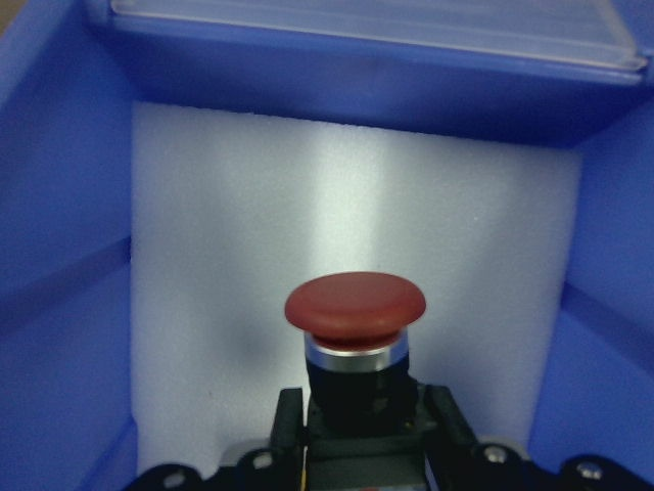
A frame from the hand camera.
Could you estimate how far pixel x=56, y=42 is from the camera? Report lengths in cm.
It's roughly 12.7 centimetres from the lens.
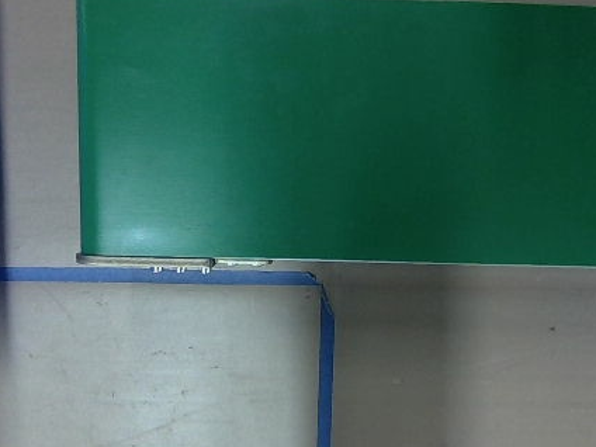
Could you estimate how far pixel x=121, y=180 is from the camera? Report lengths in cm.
It's roughly 38.3 centimetres from the lens.
